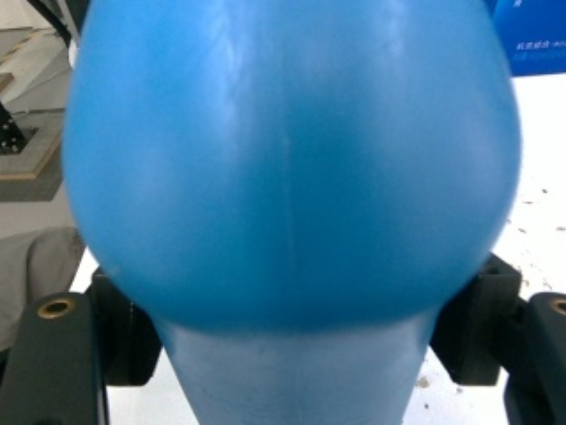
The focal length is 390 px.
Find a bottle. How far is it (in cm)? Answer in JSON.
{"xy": [290, 137], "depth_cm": 4.1}
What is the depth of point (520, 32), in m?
0.310
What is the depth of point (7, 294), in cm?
32.0
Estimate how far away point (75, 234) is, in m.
0.379
